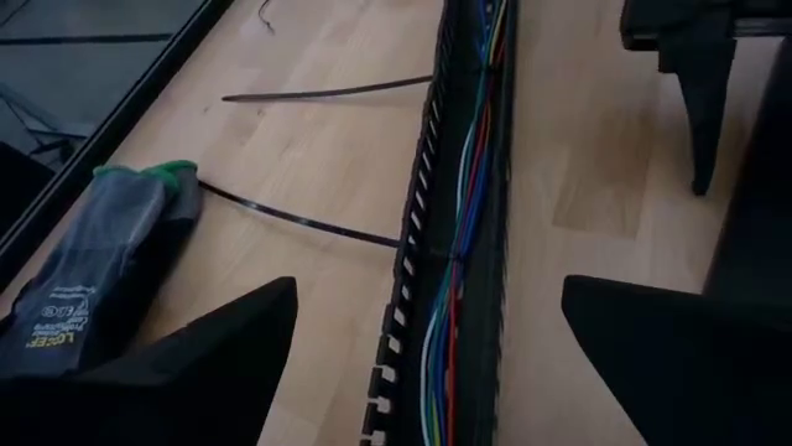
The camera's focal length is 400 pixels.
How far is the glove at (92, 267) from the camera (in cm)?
29.3
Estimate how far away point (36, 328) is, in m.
0.257
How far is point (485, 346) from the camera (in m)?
0.197
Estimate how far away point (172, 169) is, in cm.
31.9
